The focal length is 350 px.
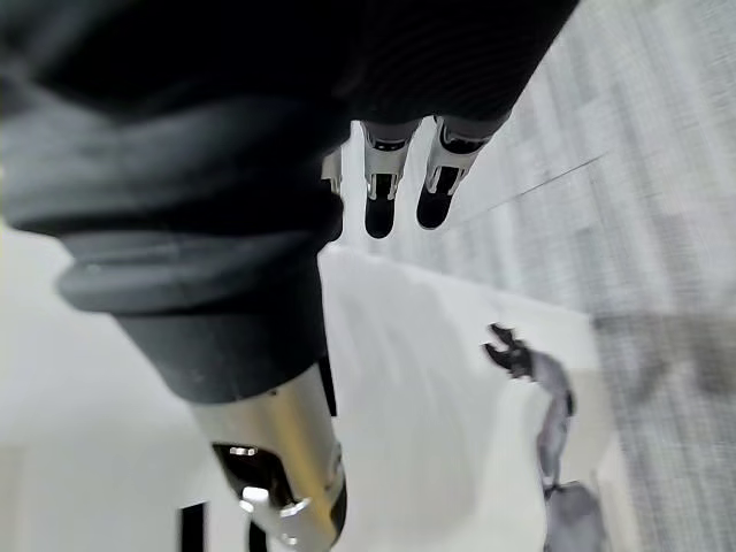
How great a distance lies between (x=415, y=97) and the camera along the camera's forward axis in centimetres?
6.3

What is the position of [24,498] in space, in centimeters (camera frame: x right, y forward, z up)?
(-9.5, 9.8, -6.0)

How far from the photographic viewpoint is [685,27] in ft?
1.505

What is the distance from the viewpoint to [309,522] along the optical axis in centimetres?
8.0

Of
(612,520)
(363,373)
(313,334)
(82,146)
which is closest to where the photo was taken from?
(82,146)

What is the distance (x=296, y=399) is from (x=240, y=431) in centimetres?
1.1

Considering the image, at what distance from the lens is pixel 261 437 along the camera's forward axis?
6.6cm

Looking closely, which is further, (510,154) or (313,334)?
(510,154)

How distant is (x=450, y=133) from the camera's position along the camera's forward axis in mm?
107

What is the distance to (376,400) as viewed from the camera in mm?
203

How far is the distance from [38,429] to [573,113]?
28.55 inches

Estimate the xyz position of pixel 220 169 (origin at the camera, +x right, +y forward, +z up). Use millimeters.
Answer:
(-18, 47, 16)

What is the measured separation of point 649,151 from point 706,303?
22.1 cm

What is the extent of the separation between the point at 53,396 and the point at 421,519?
192mm

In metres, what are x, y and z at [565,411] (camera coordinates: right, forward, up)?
(0.234, 0.391, -0.136)

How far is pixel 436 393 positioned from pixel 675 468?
0.430 meters

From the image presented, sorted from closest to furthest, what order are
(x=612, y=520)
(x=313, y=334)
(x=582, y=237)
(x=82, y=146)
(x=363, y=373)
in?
(x=82, y=146), (x=313, y=334), (x=363, y=373), (x=612, y=520), (x=582, y=237)

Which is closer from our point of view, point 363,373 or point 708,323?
point 363,373

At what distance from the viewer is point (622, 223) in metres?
0.502

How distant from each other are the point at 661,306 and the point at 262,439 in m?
0.580

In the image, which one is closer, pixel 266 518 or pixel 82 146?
pixel 82 146

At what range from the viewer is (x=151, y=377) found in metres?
0.127

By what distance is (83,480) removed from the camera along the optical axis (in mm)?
108
